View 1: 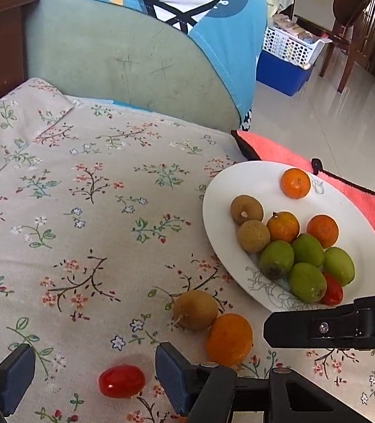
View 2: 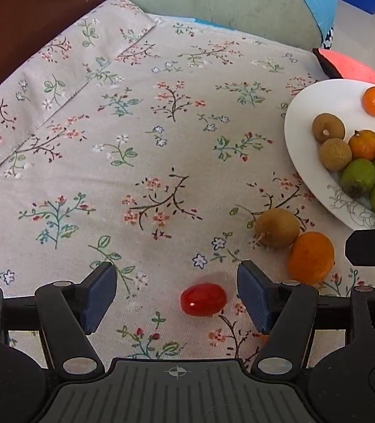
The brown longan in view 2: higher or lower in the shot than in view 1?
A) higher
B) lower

A

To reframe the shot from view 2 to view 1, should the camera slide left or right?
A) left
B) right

B

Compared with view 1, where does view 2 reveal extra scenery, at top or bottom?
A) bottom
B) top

A

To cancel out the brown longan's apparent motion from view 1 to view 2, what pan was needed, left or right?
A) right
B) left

A

